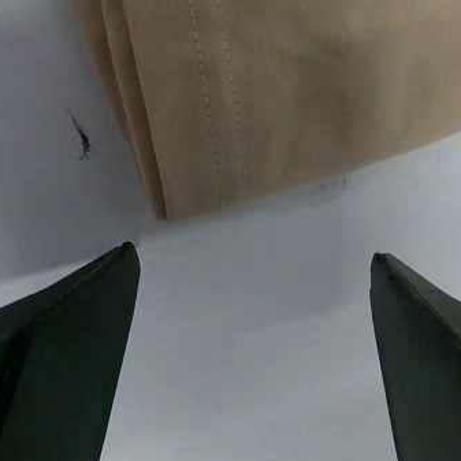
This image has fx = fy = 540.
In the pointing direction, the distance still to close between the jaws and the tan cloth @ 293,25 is 34 millimeters.
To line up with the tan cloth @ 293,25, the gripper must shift right.
